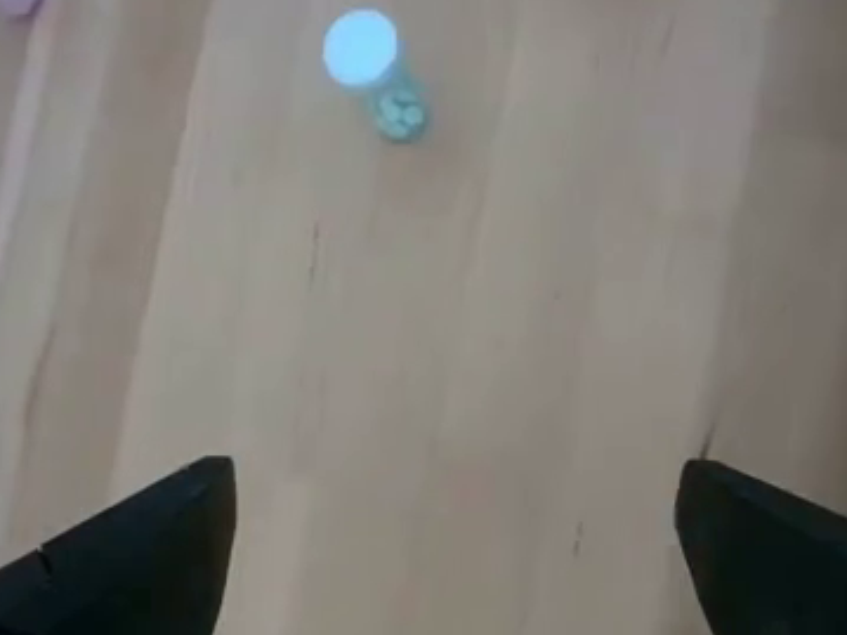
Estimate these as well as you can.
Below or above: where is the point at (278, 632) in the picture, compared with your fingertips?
Below
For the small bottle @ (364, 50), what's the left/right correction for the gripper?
Left: 18 mm
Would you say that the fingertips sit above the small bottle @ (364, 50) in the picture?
No
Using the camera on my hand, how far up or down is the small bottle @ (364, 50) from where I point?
Up: 70 mm
